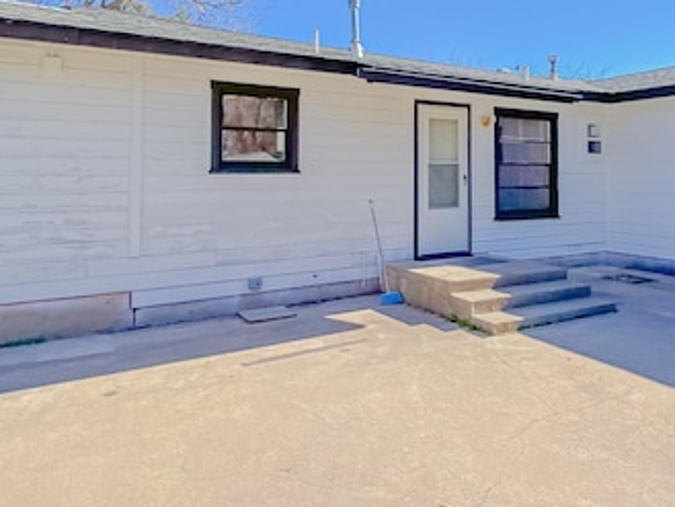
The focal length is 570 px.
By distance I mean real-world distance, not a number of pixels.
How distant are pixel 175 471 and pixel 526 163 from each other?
22.8 ft

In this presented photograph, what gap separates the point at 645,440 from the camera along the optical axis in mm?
3383

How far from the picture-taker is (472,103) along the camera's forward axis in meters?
8.04

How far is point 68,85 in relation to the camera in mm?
5955

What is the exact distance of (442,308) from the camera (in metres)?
6.47

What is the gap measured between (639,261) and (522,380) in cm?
563

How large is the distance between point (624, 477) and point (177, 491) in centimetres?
229

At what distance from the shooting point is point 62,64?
5.89 m

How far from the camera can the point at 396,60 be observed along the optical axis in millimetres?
7887

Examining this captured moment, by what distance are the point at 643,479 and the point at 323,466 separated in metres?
1.70

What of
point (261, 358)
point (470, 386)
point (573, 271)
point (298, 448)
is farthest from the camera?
point (573, 271)

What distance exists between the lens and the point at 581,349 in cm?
508

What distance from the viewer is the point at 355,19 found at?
23.3 feet

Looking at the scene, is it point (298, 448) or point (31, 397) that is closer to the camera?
point (298, 448)

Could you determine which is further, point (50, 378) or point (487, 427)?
point (50, 378)

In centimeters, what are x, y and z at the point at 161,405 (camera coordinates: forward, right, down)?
(448, -117, 101)

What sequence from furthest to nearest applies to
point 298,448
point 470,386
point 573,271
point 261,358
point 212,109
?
point 573,271 > point 212,109 > point 261,358 > point 470,386 > point 298,448

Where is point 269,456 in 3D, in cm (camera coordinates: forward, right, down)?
(357, -34, 111)

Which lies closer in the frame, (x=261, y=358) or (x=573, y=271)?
(x=261, y=358)

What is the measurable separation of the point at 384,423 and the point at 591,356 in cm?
216

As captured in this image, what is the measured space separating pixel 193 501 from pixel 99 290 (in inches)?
148

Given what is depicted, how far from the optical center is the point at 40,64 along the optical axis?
5836 mm

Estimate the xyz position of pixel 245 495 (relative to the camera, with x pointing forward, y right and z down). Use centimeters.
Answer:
(317, -41, 116)
